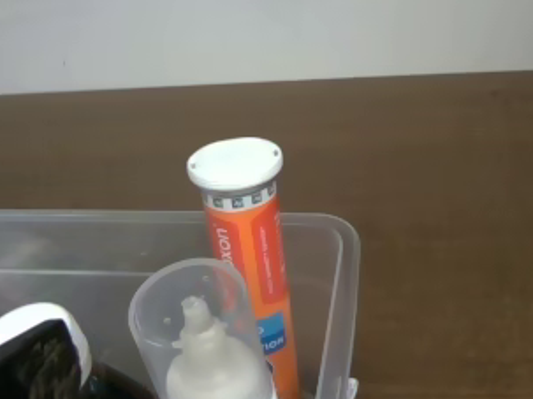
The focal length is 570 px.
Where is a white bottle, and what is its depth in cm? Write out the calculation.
Location: (199, 347)
Opposite edges: (155, 384), (261, 352)
Apparent span = √((261 - 155)² + (384 - 352)²) = 111 px
Physical span ≈ 3.0 cm
Depth = focal length · physical span / apparent span = 570 · 3.0 / 111 = 15.4 cm
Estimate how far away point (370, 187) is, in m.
0.442
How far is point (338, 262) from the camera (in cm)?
21.9
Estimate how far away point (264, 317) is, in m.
0.229
